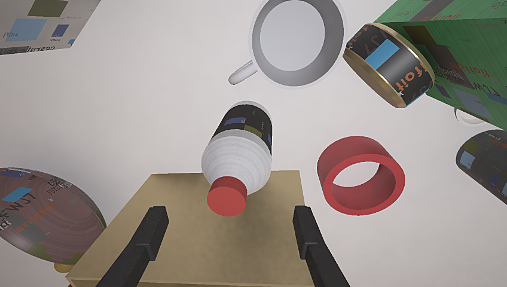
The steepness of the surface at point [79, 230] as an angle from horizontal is 33°.
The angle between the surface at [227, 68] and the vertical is 90°.
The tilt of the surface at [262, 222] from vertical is 0°.
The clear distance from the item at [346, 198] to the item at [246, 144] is 79 millimetres.
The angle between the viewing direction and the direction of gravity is 28°.
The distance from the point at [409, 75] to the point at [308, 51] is 108 millimetres.
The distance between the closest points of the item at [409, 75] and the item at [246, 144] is 104 millimetres.
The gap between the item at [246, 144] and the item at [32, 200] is 226 millimetres.
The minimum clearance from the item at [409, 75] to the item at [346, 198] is 57 millimetres.
